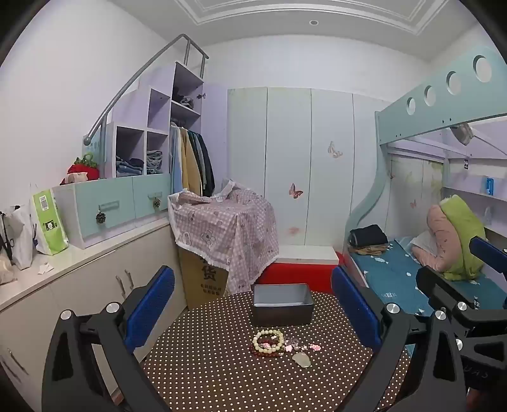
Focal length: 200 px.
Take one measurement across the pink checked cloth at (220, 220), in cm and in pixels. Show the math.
Physical span ~ 80.1 cm
Edge pixels: (187, 190), (268, 265)
Span in the image = sqrt((268 - 187)**2 + (265 - 190)**2) = 110 px
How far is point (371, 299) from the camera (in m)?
0.073
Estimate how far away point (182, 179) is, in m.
1.295
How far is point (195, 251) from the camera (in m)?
1.131
